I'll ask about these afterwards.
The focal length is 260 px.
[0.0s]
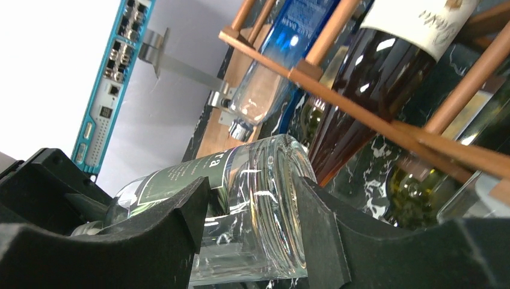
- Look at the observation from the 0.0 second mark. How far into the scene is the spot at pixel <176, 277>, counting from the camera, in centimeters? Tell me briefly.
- Looks like 8.7 cm.
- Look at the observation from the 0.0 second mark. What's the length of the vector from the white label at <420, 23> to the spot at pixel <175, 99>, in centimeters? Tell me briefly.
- Looks like 73.3 cm.
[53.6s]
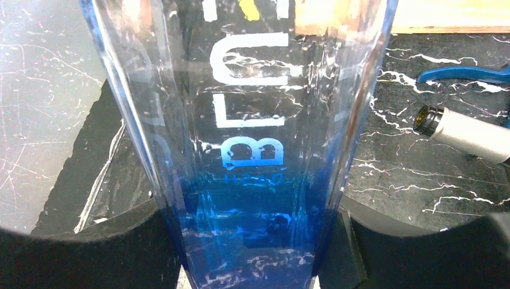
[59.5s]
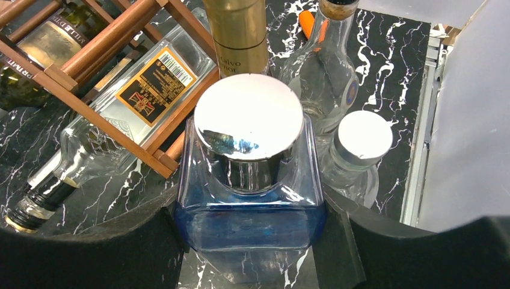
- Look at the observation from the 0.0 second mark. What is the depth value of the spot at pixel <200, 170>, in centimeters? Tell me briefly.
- 16.0 cm, roughly.
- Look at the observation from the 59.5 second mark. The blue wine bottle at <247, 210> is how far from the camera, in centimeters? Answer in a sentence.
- It's roughly 9.7 cm from the lens.
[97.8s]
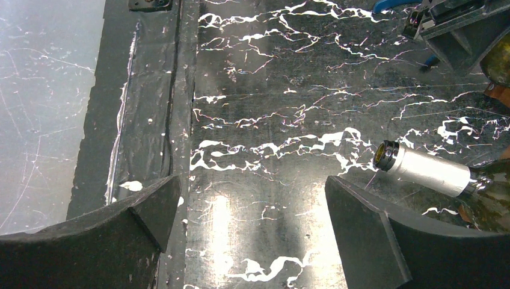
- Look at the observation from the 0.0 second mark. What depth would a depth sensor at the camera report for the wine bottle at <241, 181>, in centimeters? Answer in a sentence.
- I'd estimate 14.5 cm.
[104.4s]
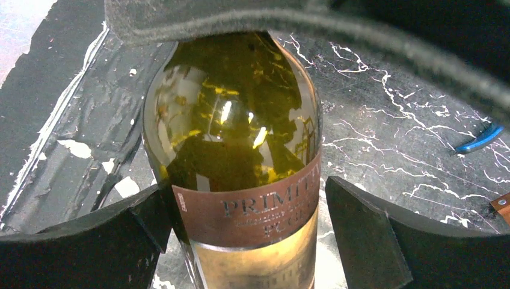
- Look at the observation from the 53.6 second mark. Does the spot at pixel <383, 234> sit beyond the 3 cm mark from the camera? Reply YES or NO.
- YES.
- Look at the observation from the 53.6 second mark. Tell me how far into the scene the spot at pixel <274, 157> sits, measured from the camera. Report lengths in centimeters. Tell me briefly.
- Roughly 7.3 cm.
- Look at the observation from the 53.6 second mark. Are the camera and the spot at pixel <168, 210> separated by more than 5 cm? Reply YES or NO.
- YES.
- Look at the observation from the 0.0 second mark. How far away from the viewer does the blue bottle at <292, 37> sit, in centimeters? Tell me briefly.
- Roughly 33.5 cm.
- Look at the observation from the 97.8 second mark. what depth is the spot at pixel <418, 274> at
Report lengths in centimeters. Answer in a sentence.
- I'd estimate 6.7 cm.
